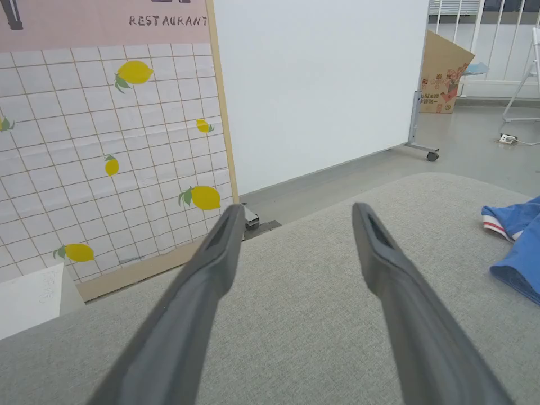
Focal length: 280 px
Which is farther away in this picture, the surface at (490, 198) or the lemon-print panel at (68, 140)? lemon-print panel at (68, 140)
what depth is the surface at (131, 135) at
I need it in m. Digits only. 0.614
Camera-wise, the surface at (3, 149) or the surface at (416, 95), which is closer? surface at (3, 149)
Quick one: the surface at (359, 74) nearer the lens than the surface at (313, 227)? no
The surface at (334, 194) — depth (m)? Digits only. 1.077
